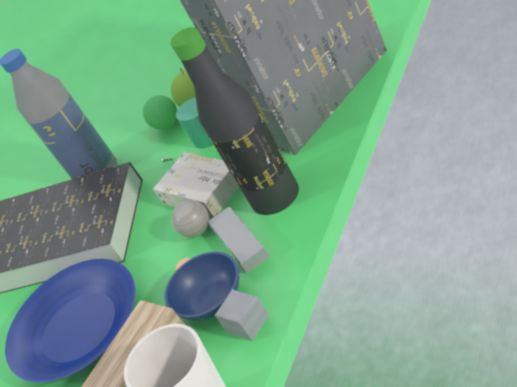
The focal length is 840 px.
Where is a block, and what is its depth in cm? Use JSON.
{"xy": [242, 314], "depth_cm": 80.7}
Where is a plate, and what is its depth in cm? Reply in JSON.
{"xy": [69, 320], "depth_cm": 94.8}
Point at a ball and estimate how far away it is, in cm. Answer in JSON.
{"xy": [159, 112], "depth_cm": 111.6}
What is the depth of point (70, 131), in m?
1.066
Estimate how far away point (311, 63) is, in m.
0.974
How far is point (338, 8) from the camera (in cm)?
98.4
